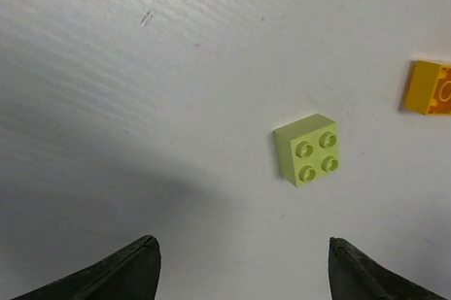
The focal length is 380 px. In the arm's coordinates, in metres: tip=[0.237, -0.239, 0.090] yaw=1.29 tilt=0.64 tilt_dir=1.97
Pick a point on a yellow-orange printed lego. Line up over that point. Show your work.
Yellow-orange printed lego: pixel (441, 89)
Going straight down, the gripper lands at: (177, 174)
Offset right in the picture: about 0.167 m
Offset up in the picture: about 0.034 m
Picture right, in the arm's axes = (cos(yaw), sin(yaw)) = (cos(1.29), sin(1.29)) = (0.277, 0.961)
Picture up, in the arm's axes = (-sin(yaw), cos(yaw)) = (-0.961, 0.277)
Move = offset right * picture right + offset up * picture up = 0.167 * (0.277, 0.961) + 0.034 * (-0.961, 0.277) = (0.014, 0.170) m
Target = tip + move = (0.237, -0.239) + (0.014, 0.170) = (0.251, -0.069) m
Distance to move = sqrt(0.014^2 + 0.170^2) = 0.171 m
Lined up to begin with (within 0.02 m)? 0.171 >= 0.02, so no
